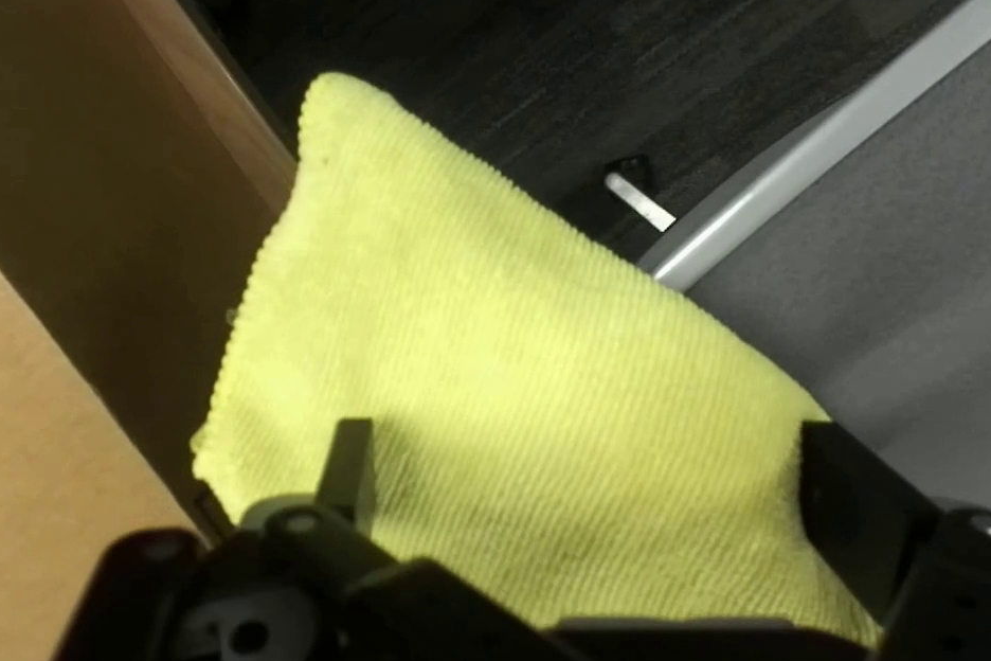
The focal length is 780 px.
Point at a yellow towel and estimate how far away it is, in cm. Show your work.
Location: (587, 429)
Endpoints: (249, 282), (797, 473)
Apparent span = sqrt((797 - 249)^2 + (473 - 282)^2) = 580 px
True span ≈ 11.6 cm
Distance from the camera = focal length * true span / apparent span = 780 * 11.6 / 580 = 15.6 cm
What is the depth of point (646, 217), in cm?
110.7
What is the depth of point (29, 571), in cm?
31.8
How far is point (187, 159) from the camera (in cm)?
47.6
